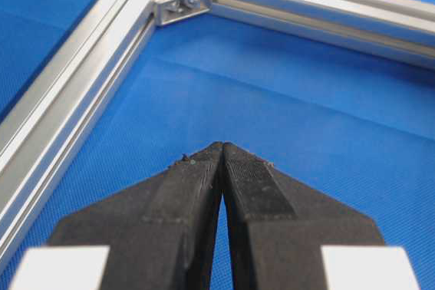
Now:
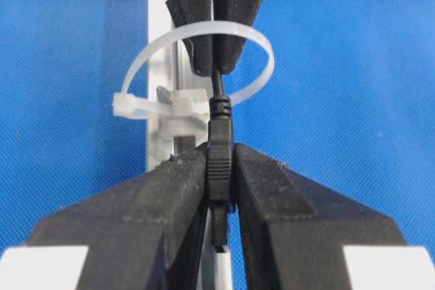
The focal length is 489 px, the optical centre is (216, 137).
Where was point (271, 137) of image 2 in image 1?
out of view
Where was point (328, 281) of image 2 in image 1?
on the gripper
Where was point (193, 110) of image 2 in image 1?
out of view
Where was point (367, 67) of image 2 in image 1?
out of view
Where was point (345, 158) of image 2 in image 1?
out of view
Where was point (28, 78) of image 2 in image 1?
[412, 222]
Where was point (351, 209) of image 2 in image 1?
on the gripper
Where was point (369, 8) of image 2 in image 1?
out of view
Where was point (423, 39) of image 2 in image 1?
out of view
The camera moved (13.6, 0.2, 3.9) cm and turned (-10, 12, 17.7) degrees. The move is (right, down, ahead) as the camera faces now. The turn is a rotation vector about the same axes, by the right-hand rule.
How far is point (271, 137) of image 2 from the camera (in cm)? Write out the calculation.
Match in image 1: out of view, so can't triangulate
Depth ~ 22.2 cm
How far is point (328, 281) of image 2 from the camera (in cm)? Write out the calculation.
Match in image 1: it moves with the camera, so can't triangulate
Depth ~ 6.4 cm
